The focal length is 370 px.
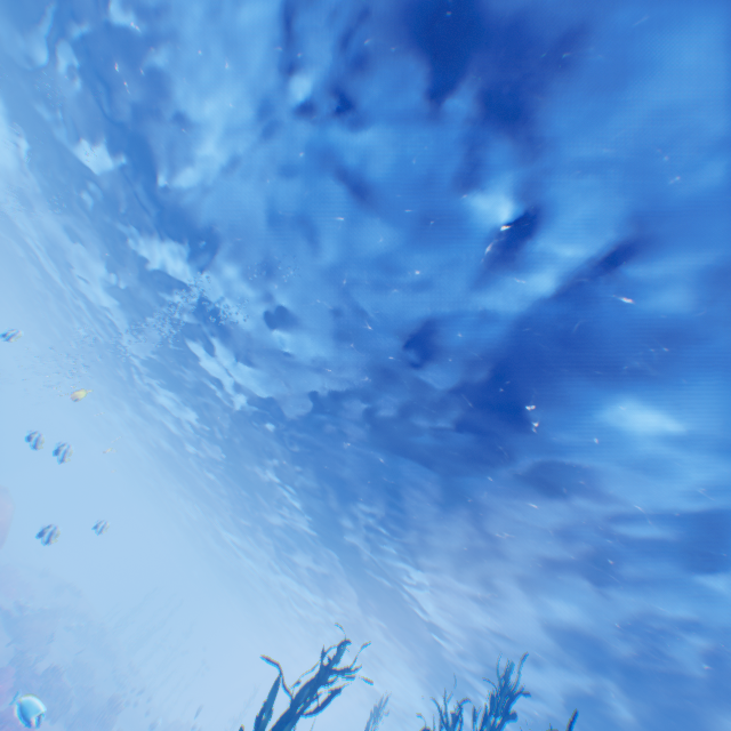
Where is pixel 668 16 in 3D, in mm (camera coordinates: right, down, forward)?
(3597, -4139, 4336)

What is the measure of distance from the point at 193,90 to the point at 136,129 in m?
3.65

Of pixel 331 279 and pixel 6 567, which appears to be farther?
pixel 6 567

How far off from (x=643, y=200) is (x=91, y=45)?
595 inches

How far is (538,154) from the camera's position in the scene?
18.8ft

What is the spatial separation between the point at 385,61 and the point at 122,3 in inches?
321

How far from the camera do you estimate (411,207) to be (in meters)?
7.41

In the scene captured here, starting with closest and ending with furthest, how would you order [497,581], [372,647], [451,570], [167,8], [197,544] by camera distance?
[167,8]
[497,581]
[451,570]
[372,647]
[197,544]

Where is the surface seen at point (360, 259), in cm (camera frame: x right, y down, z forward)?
(-12, -256, 885)

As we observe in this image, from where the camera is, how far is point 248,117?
8727mm

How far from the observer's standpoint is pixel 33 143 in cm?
1664

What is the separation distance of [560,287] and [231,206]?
9.10 m

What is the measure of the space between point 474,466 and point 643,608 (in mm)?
5103

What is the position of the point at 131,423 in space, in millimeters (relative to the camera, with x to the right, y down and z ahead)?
(-22028, 5440, 34469)

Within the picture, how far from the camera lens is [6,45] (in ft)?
45.2

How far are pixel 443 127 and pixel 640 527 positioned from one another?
29.7 feet

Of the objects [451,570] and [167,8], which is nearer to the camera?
[167,8]

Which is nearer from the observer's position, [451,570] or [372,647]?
[451,570]

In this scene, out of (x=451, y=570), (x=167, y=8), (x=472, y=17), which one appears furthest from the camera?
(x=451, y=570)

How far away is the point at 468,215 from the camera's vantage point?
269 inches

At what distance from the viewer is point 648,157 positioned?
5.02 metres

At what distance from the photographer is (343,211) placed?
8.45 m

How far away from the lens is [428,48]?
5.91m
